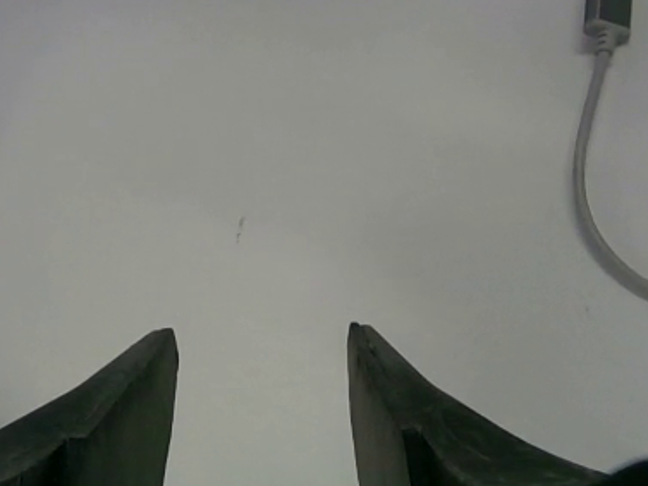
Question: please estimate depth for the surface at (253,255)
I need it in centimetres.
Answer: 33.4 centimetres from the camera.

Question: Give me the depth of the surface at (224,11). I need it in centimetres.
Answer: About 40.4 centimetres from the camera.

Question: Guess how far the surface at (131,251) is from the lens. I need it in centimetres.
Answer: Maybe 38.3 centimetres.

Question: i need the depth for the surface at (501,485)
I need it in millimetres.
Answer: Maybe 65 millimetres.

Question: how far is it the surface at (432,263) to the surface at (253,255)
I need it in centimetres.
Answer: Straight line: 9.4 centimetres.

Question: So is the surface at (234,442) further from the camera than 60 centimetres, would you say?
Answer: No

